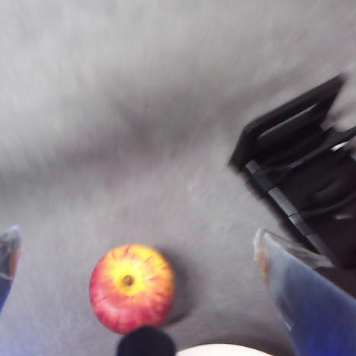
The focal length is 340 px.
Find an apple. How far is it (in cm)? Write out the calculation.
Pixel: (133, 286)
Opposite edges: (132, 244), (132, 330)
Apparent size = 330 - 244 = 86 px
True size ≈ 6.5 cm
Distance = focal length * true size / apparent size = 340 * 6.5 / 86 = 25.7 cm
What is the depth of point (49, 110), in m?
0.429
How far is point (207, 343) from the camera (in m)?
0.298
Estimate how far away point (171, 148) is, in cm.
39.5
